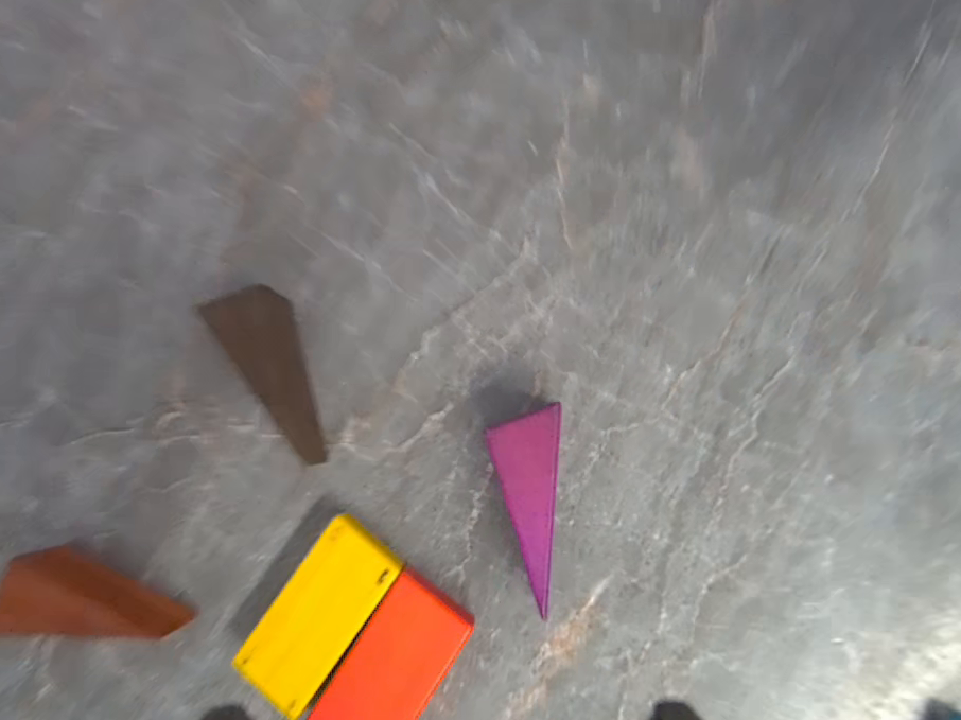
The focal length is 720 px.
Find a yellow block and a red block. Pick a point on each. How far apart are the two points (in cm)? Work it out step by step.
Yellow block: pixel (328, 600), depth: about 24.4 cm
Red block: pixel (377, 692), depth: about 23.8 cm
Gap across the image: about 3.2 cm
Depth gap = 24.4 - 23.8 = 0.6 cm
Total distance = sqrt(gap across the image^2 + depth gap^2) = sqrt(3.2^2 + 0.6^2) = 3.3 cm
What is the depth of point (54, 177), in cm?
29.1
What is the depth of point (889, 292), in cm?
24.9
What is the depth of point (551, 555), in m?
0.25
